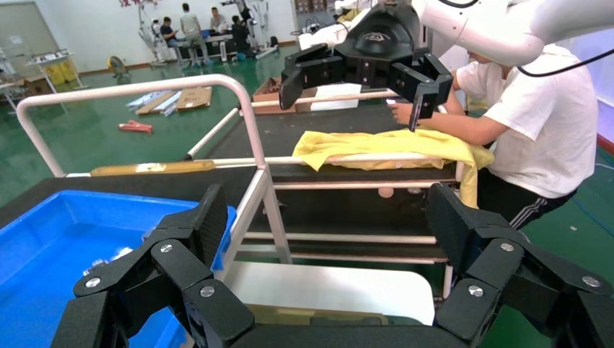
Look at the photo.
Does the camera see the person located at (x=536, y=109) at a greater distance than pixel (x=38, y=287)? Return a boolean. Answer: true
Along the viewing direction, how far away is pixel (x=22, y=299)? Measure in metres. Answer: approx. 0.48 metres
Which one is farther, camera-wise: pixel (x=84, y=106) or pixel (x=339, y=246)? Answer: pixel (x=84, y=106)
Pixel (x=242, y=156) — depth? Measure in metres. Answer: approx. 1.39 metres
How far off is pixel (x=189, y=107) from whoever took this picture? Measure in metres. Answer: approx. 5.13 metres
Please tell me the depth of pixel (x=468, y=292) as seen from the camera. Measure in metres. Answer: approx. 0.08 metres
